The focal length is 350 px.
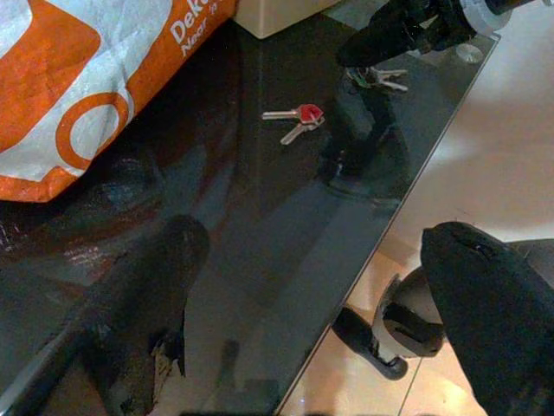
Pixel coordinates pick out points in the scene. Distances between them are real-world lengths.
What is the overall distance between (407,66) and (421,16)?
119 mm

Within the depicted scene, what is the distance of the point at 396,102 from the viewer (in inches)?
13.15

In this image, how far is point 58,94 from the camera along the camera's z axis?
205mm

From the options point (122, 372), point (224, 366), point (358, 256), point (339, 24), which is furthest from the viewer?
point (339, 24)

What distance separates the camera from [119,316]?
0.061 meters

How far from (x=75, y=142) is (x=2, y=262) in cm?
9.5

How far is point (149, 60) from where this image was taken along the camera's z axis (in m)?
0.253

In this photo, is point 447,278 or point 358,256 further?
point 358,256

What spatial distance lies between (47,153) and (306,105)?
0.203 metres

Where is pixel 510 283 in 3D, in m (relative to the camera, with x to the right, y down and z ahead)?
(0.046, 0.015, 0.070)

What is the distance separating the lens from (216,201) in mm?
270

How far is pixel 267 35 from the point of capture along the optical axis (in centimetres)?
36.2

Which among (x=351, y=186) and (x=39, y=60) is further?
(x=351, y=186)

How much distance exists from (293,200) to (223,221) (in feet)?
0.185

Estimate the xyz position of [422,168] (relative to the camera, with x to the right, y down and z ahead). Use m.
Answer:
(0.123, -0.033, 0.304)

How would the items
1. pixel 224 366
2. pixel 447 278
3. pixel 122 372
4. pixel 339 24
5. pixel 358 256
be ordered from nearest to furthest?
pixel 122 372, pixel 447 278, pixel 224 366, pixel 358 256, pixel 339 24

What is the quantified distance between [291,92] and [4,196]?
235 millimetres

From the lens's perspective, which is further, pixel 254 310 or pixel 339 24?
pixel 339 24

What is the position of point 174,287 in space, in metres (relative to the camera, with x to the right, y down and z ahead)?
(-0.024, 0.018, 0.079)

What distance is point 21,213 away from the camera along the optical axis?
0.824ft

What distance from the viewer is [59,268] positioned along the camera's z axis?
0.786 feet

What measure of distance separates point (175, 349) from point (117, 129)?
222mm

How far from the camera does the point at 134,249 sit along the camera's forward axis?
7.8 cm
